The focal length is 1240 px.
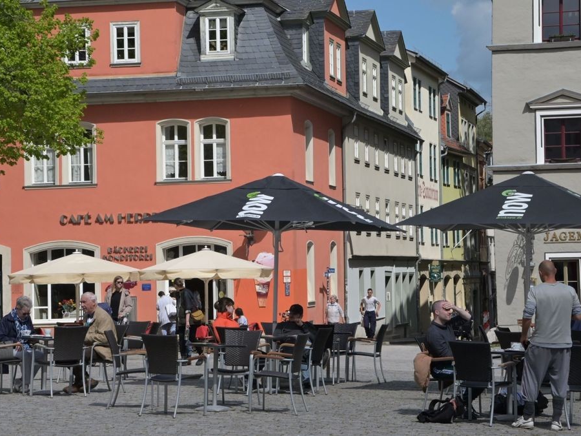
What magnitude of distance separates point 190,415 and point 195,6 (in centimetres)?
2478

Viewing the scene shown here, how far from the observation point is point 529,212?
16.1 metres

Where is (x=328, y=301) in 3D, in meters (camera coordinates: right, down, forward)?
(1.17, 2.54, 37.77)

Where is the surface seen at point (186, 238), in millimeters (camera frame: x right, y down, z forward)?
(-3010, 578, 35883)

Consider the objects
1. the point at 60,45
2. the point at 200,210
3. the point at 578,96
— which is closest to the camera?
the point at 200,210

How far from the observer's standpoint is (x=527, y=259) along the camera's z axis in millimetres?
17310

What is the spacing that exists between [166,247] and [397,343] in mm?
10325

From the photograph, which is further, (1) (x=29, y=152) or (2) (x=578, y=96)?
(2) (x=578, y=96)

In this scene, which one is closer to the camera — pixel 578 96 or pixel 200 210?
pixel 200 210

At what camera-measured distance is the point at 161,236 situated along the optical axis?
1422 inches

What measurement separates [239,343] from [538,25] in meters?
22.6

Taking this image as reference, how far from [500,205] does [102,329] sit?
5652 mm

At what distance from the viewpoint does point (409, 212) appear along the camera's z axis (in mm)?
52562

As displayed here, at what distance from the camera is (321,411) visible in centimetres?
1481

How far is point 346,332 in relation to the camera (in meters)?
18.7

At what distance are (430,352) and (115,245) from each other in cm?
2337

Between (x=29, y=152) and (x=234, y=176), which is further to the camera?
(x=234, y=176)

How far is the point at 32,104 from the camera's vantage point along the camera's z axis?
2656 cm

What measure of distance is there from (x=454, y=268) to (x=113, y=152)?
29.6 metres

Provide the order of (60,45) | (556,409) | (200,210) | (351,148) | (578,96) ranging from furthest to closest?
(351,148), (578,96), (60,45), (200,210), (556,409)

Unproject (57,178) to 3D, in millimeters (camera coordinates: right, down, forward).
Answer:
(-6992, -1180, 37310)

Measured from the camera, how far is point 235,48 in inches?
1451

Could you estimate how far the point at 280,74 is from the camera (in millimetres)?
35733
